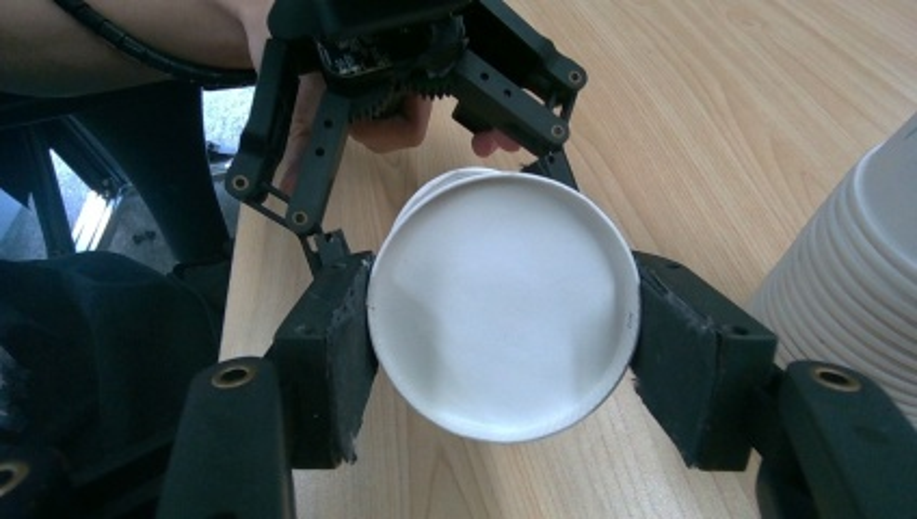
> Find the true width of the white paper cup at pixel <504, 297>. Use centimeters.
5.2
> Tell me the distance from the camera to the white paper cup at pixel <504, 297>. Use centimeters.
9.1
